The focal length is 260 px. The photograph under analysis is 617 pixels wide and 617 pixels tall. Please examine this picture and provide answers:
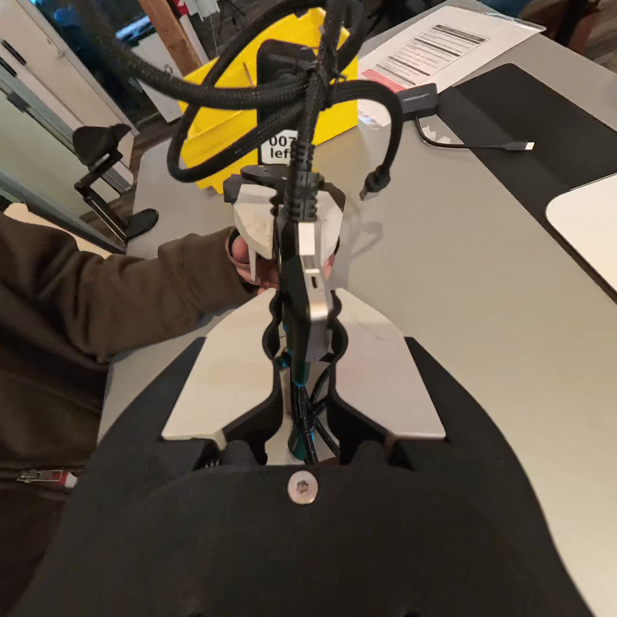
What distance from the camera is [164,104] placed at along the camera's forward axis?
3109mm

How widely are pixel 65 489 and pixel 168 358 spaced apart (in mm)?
165

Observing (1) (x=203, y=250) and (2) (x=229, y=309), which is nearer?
(1) (x=203, y=250)

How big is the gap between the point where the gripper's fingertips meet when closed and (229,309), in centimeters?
23.0

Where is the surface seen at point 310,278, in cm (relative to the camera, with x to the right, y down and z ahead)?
(0.1, -1.3, 11.6)

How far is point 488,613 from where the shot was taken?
0.037 m

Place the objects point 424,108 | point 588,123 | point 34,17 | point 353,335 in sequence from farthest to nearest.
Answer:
point 34,17 > point 424,108 > point 588,123 > point 353,335

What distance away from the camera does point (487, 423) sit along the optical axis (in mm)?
65

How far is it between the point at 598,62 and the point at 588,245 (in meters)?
2.850

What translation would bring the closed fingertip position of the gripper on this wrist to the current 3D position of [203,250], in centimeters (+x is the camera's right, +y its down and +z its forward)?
(-11.7, -5.7, 14.8)

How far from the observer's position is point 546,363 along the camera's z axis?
22.3 cm

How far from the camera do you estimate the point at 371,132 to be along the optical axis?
41.6 centimetres

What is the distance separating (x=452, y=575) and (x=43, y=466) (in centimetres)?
39.8

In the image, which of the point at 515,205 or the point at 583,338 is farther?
the point at 515,205

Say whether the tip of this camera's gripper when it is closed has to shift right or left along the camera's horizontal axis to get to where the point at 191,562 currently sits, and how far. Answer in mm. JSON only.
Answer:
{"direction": "left", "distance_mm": 18}

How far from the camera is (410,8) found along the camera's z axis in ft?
5.791

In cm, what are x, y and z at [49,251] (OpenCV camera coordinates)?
(-30.2, -6.7, 30.2)

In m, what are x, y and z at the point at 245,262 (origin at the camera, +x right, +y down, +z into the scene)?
(-0.061, -0.045, 0.252)

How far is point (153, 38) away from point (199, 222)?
11.993ft

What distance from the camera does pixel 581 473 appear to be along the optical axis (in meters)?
0.189

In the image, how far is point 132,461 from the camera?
5.8 cm

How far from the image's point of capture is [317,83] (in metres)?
0.105

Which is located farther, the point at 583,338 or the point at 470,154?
the point at 470,154

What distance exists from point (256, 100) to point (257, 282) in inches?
7.24

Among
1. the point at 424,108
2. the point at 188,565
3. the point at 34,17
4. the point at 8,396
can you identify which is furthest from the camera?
the point at 34,17

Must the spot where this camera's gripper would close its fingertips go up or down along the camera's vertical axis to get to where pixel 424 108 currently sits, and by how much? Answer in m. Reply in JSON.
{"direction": "up", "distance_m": 0.289}

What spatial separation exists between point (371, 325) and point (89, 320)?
0.350m
